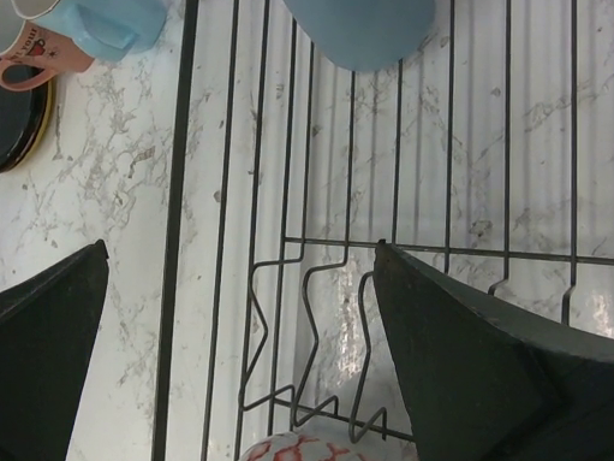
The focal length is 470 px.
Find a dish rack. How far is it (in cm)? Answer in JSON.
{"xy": [446, 191], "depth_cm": 29.1}
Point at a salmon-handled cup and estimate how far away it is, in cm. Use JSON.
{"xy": [13, 39], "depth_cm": 43.0}
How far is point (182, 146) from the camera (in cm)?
40.5
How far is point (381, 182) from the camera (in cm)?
31.3
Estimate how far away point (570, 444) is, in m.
0.063
